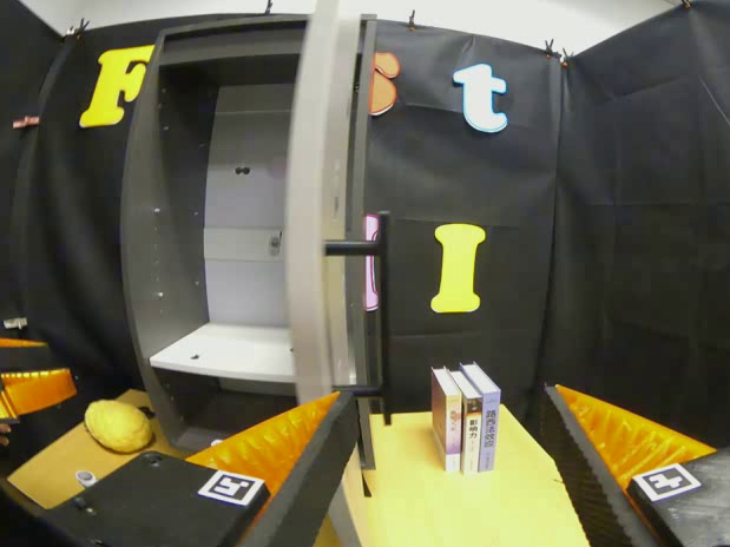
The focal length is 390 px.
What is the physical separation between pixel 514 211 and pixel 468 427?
74.7cm

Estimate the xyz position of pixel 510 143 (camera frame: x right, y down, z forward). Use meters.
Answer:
(0.440, -0.455, 1.035)

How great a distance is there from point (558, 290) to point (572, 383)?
1.134 feet

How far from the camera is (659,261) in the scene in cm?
70.4

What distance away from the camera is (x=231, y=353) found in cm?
65.1

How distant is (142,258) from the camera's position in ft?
1.794

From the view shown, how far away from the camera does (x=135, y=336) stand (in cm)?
52.7

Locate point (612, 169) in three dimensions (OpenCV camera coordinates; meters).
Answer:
(0.677, -0.317, 0.838)

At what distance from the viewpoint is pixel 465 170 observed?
1040 millimetres

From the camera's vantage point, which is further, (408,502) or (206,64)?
(408,502)

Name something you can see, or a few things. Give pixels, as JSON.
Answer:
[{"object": "door", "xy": [327, 264]}]

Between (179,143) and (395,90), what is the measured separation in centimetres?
67.5

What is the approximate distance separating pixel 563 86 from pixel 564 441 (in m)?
1.342

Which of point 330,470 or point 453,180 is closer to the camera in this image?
point 330,470

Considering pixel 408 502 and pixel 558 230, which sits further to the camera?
pixel 558 230

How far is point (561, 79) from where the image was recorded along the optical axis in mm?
1009

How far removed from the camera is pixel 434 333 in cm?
110.6

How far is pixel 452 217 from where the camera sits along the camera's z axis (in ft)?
3.470
